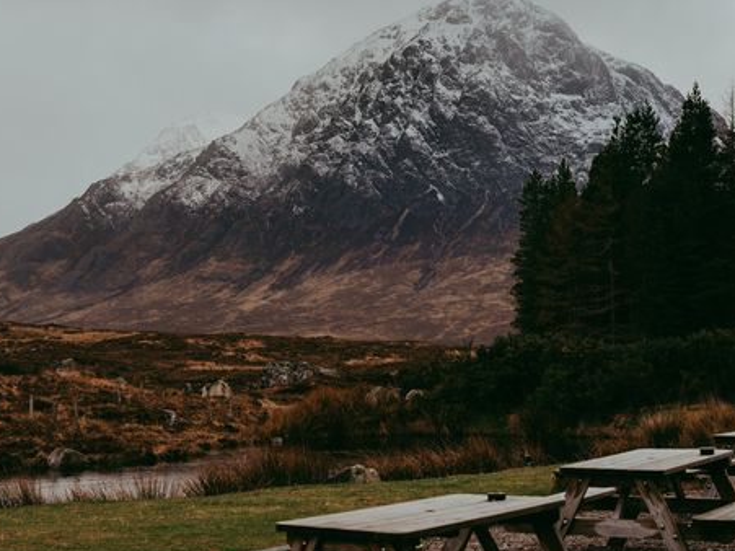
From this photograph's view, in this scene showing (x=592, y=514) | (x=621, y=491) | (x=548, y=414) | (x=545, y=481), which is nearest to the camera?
(x=621, y=491)

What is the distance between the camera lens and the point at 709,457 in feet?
27.7

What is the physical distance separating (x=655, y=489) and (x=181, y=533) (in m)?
5.39

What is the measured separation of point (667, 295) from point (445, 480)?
122ft

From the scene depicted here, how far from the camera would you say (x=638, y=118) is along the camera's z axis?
200 ft

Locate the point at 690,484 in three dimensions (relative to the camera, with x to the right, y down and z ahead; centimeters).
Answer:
(396, 256, 1350)

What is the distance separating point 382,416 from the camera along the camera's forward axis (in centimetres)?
3389

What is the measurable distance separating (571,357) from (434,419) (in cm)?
467

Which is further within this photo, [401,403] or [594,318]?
[594,318]

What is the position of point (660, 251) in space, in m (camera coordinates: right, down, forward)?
(13.77, -1.11, 51.32)

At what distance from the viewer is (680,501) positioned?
883cm

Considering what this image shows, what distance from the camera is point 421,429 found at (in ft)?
110

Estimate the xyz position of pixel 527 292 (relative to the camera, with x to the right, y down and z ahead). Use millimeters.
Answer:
(9870, 1055, 67825)

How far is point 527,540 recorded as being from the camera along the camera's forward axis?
10.2 m

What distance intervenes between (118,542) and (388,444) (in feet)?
63.4

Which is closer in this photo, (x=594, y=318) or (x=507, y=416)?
(x=507, y=416)

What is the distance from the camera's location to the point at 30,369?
4795 centimetres

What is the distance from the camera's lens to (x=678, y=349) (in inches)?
1289

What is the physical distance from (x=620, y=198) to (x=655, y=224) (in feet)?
20.4

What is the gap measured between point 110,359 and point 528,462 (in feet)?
147

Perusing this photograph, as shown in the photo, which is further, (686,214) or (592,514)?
(686,214)

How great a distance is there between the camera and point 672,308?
5113cm

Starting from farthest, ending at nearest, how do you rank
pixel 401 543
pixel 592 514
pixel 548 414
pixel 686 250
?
1. pixel 686 250
2. pixel 548 414
3. pixel 592 514
4. pixel 401 543
